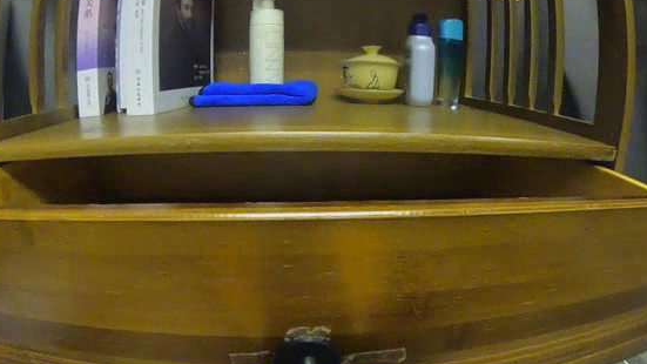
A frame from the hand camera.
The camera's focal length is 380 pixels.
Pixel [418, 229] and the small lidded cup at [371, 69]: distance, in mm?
about 359mm
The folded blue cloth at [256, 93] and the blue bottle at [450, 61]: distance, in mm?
about 257mm
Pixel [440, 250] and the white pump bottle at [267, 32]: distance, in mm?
about 407mm
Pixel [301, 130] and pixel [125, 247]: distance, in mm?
about 156mm
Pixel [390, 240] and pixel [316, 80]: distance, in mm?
about 483mm
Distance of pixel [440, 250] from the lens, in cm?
about 13.3cm
